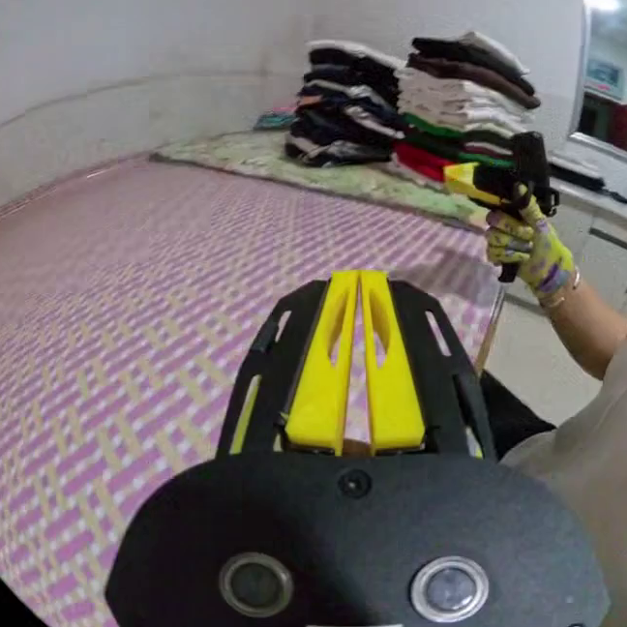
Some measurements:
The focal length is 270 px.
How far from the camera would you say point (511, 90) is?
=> 0.454 m
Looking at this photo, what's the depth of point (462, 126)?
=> 0.508 m
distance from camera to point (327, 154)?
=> 0.851 m
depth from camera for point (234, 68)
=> 1.448 m
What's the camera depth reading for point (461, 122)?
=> 0.505 m
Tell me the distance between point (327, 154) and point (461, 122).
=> 0.481 m
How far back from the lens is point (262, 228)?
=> 0.612 m
